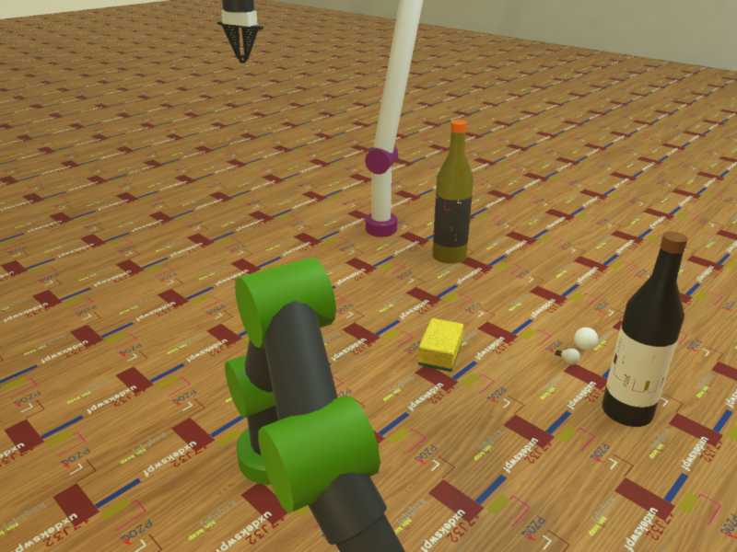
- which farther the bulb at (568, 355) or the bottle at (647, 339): The bulb.
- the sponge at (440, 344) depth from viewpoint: 41.6 in.
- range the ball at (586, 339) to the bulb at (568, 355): 2.0 in.
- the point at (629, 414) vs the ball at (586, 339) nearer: The point at (629, 414).
